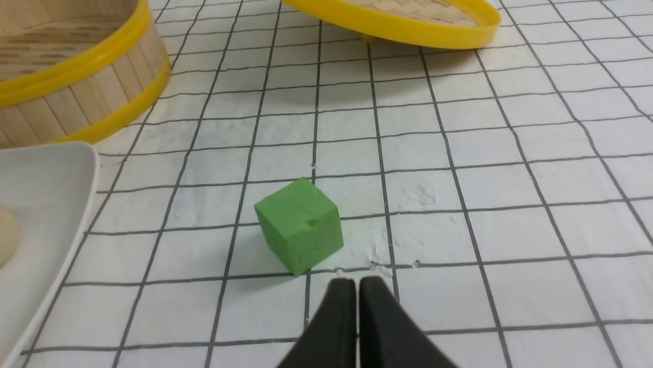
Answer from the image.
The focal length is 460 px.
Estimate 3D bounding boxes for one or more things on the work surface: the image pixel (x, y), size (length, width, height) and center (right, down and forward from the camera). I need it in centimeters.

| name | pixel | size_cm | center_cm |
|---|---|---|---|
| green cube | [301, 225] | [3.7, 3.4, 3.7] | [-1.5, 2.8, 26.7] |

